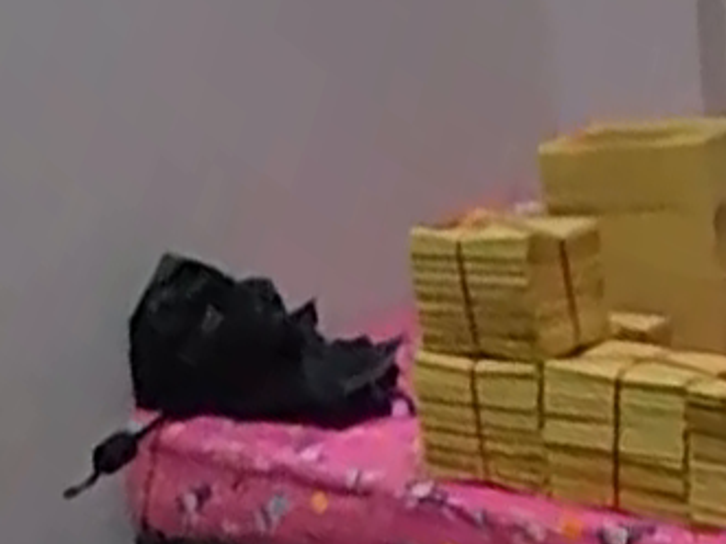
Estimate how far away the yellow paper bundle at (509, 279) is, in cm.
147.4
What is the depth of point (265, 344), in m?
1.79
